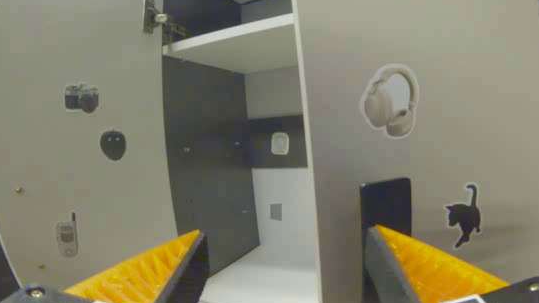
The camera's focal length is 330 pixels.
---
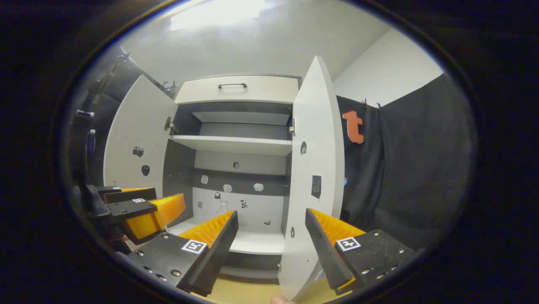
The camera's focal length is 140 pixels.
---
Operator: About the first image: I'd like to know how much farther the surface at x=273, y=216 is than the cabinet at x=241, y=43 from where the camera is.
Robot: Estimated 0.264 meters.
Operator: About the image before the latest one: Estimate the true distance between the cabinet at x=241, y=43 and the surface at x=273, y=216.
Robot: Somewhere around 0.428 meters.
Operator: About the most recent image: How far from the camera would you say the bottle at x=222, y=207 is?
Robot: 0.640 meters.
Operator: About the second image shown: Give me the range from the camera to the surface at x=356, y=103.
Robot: Close to 0.796 meters.
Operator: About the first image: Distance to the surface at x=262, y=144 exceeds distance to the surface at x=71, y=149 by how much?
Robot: My estimate is 0.387 meters.
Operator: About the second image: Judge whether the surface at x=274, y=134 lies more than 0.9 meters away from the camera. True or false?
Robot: False
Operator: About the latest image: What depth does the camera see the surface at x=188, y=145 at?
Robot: Estimated at 0.548 meters.
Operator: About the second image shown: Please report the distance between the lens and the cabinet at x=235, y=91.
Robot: Roughly 0.442 meters.
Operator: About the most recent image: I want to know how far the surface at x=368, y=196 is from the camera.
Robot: Roughly 0.673 meters.
